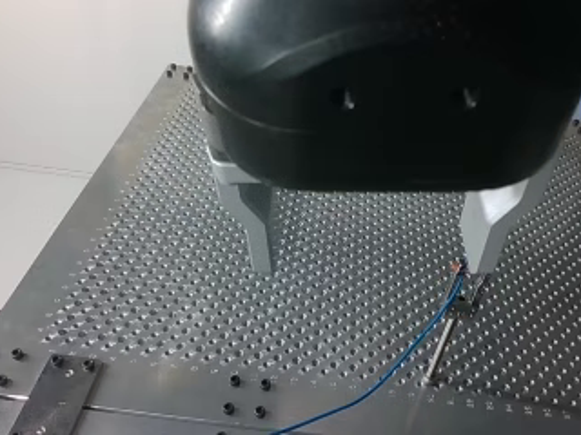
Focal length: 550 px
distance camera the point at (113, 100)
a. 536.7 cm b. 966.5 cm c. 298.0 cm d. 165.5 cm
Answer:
d
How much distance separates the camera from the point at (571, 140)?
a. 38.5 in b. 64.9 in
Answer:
a
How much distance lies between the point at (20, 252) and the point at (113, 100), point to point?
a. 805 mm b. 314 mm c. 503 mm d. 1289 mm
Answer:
c
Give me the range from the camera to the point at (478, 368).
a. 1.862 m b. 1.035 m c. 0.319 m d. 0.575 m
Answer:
d
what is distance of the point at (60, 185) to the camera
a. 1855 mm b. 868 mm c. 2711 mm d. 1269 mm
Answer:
a
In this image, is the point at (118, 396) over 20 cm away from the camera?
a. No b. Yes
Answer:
b
